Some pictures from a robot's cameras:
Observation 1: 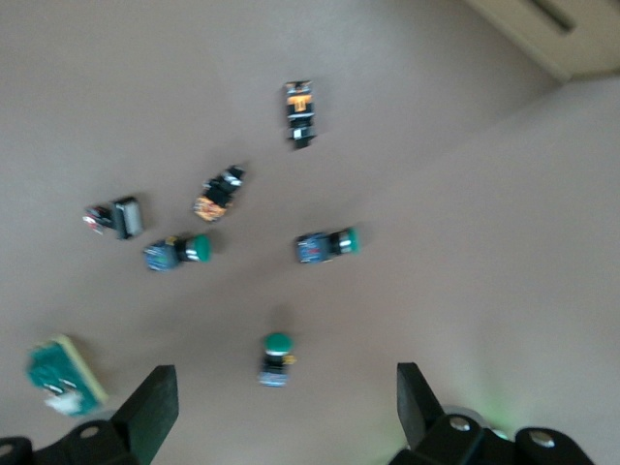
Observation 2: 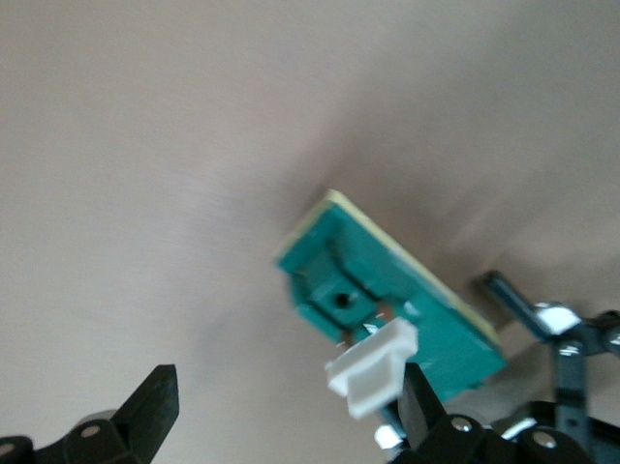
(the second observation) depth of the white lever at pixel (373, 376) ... 144 mm
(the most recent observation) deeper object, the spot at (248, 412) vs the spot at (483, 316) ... the spot at (248, 412)
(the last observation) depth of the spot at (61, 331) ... 246 mm
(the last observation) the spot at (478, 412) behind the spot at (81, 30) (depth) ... 58 mm
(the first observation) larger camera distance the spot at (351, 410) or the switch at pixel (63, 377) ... the spot at (351, 410)
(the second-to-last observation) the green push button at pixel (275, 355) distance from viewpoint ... 546 mm
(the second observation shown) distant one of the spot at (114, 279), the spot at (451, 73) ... the spot at (114, 279)
